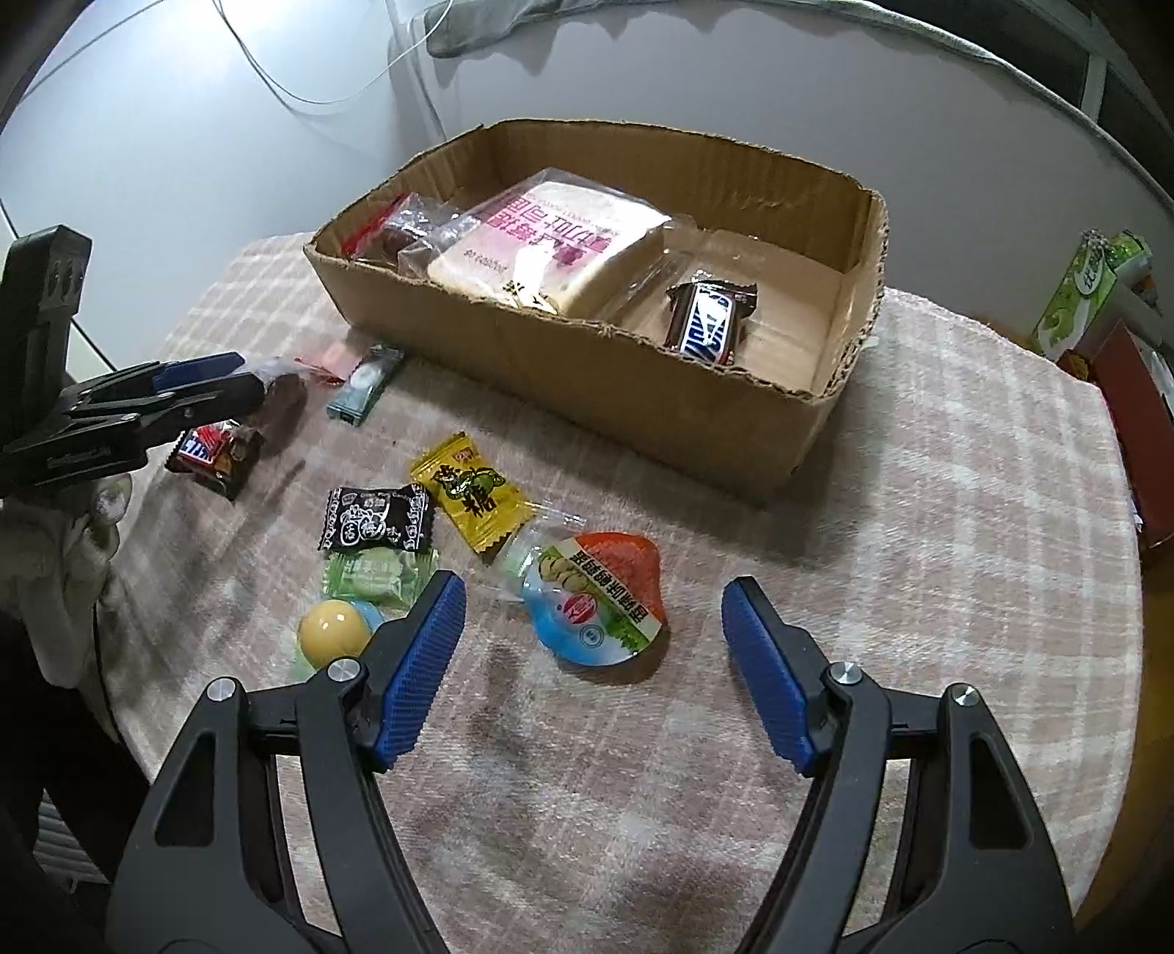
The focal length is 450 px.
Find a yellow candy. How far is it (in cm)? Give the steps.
Pixel: (474, 492)
Edges: (446, 515), (498, 471)
Span in pixels = sqrt((498 - 446)^2 + (515 - 471)^2) = 68 px
Physical span: about 2.5 cm
Depth = focal length * physical span / span in pixels = 450 * 2.5 / 68 = 16.5 cm
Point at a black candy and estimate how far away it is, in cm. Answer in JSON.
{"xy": [378, 518], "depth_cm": 15.8}
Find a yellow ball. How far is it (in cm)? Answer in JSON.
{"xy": [334, 628], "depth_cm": 12.8}
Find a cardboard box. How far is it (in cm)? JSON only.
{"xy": [588, 368], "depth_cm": 13.5}
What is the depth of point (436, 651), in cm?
9.2
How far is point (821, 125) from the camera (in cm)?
41.2
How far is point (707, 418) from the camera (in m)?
0.125
